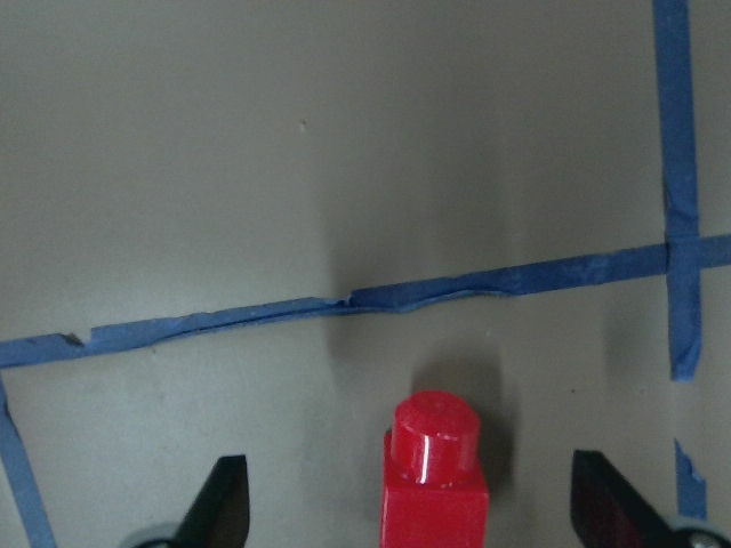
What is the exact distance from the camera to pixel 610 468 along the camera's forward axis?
132 millimetres

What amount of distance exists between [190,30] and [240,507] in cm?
13.8

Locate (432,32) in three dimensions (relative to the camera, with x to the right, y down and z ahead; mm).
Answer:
(19, -72, 159)

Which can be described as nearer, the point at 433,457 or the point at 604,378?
the point at 433,457

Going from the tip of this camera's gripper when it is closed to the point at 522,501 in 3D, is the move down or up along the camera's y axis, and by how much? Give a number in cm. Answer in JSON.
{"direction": "down", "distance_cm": 2.5}

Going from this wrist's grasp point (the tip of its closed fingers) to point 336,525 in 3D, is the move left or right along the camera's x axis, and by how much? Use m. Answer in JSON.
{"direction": "left", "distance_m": 0.023}

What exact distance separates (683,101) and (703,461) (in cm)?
12.4

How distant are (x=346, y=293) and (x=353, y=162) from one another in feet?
0.141

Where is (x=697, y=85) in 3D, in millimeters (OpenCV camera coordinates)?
(100, -57, 160)

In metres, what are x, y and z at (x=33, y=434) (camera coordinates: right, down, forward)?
(-0.122, 0.058, 0.192)

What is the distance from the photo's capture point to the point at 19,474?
0.196 m

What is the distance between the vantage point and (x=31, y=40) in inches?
6.40

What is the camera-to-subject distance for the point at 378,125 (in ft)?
0.541

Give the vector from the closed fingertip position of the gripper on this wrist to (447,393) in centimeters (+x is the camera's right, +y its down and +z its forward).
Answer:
(1.5, -1.7, 1.9)

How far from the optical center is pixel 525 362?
0.593 feet

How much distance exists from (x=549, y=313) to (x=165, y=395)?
136 millimetres

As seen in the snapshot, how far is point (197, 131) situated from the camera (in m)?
0.167

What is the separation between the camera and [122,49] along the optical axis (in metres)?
0.162

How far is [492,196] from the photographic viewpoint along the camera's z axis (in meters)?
0.169

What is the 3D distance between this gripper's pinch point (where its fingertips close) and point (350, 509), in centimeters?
4.9

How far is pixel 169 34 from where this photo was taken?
161 millimetres

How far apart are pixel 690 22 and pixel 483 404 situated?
0.135m

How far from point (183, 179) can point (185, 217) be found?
12mm

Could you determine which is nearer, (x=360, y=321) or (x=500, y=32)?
(x=500, y=32)
